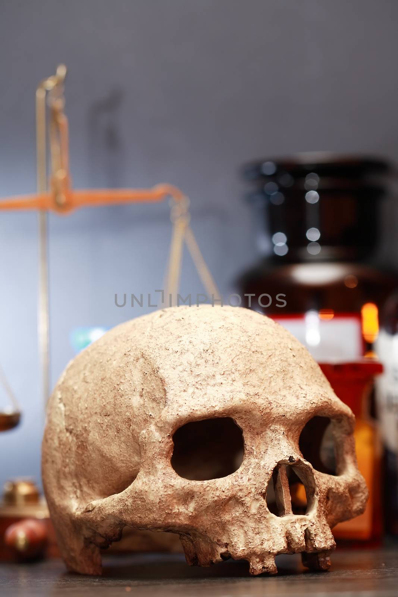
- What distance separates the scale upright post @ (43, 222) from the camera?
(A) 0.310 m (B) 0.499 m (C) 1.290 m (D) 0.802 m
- (D) 0.802 m
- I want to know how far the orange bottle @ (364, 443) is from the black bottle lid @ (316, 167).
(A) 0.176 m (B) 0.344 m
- (A) 0.176 m
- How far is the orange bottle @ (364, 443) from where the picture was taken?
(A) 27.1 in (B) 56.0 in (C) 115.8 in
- (A) 27.1 in
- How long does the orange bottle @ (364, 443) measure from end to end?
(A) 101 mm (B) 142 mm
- (A) 101 mm
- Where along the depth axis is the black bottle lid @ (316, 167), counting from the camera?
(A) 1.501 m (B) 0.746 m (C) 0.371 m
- (B) 0.746 m
